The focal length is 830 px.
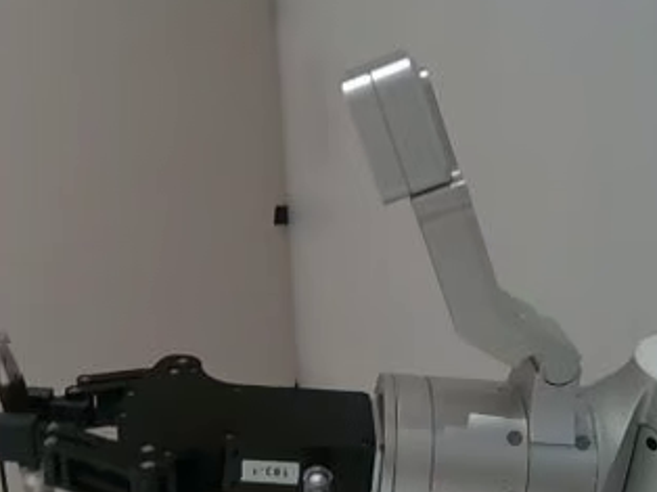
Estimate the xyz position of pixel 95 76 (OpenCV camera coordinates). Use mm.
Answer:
(-160, -116, 556)

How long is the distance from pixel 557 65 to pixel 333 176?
0.214 m

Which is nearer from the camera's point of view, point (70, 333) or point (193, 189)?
point (70, 333)

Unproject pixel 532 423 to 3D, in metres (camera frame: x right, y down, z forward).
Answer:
(0.070, 0.063, 0.297)

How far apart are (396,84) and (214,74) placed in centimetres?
45.5

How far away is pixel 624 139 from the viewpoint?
68.9 centimetres

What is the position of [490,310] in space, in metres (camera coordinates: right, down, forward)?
(0.055, 0.023, 0.293)

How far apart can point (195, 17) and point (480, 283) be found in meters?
0.455

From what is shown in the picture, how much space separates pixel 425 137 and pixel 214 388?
13.0 centimetres

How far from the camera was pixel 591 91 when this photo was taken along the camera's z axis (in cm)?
69.1

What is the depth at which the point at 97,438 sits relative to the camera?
0.967 ft

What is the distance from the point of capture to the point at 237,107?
0.730m

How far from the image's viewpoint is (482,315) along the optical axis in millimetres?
294

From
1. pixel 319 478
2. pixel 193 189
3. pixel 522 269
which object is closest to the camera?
pixel 319 478

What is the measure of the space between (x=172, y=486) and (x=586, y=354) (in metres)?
0.525

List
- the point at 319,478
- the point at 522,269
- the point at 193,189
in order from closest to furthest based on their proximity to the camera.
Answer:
the point at 319,478, the point at 193,189, the point at 522,269

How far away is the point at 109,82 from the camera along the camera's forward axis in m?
0.570

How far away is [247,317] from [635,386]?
1.606 feet

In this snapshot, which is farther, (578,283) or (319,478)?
(578,283)

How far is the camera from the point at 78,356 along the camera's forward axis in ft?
1.777

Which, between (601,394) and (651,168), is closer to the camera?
(601,394)

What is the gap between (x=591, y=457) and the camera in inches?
11.64

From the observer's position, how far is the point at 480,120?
2.386 ft
